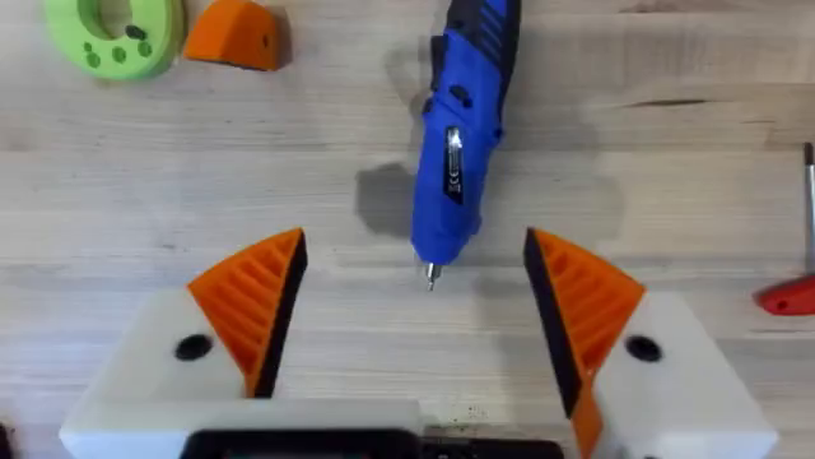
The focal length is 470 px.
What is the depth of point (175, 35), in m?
0.317
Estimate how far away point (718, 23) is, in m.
0.308
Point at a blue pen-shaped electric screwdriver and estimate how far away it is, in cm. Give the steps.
Position in the image: (474, 51)
Endpoints: (424, 136), (494, 148)
Apparent size = √((494 − 424)² + (148 − 136)²) = 71 px
Physical size ≈ 4.7 cm
Distance = focal length × physical size ÷ apparent size = 470 × 4.7 ÷ 71 = 31.1 cm
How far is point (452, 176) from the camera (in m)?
0.300
